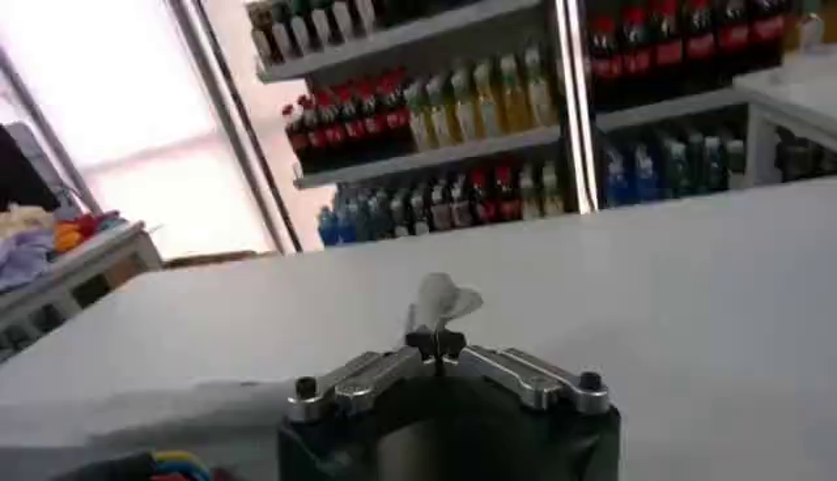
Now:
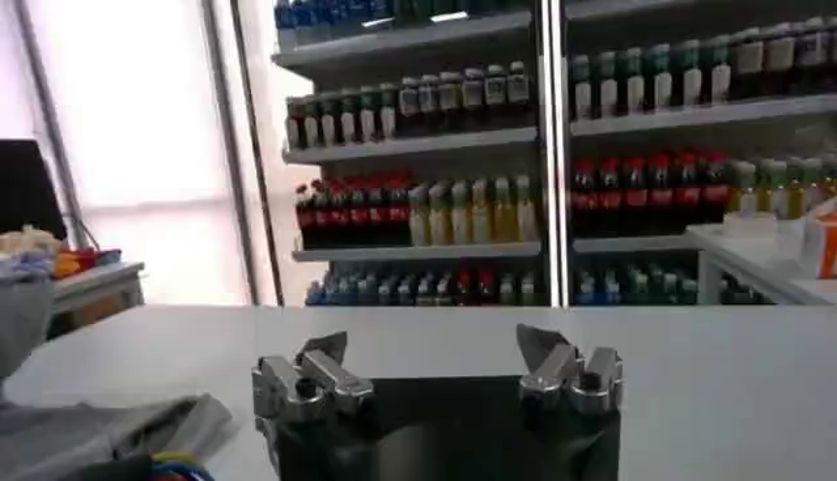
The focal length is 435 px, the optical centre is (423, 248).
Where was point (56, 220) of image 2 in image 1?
[43, 191]
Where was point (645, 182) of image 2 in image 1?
[679, 30]
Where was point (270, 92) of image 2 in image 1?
[229, 0]
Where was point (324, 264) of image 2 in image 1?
[331, 187]
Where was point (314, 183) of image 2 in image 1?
[301, 100]
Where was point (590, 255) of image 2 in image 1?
[617, 131]
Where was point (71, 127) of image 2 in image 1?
[33, 82]
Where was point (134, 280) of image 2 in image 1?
[142, 237]
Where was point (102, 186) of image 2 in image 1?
[86, 143]
